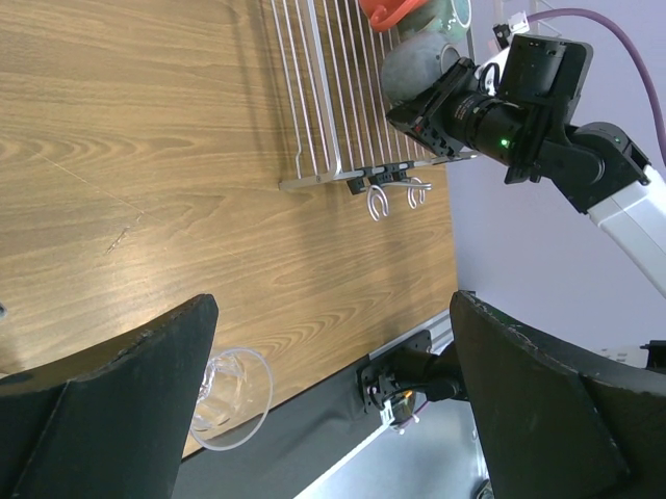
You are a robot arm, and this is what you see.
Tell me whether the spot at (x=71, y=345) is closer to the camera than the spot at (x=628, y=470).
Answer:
nope
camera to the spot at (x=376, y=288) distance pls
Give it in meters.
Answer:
about 0.631 m
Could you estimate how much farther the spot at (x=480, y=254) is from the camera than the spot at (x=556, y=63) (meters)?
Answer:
about 0.511 m
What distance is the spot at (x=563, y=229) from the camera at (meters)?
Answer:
about 0.748 m
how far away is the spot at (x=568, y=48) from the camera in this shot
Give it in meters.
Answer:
about 0.346 m
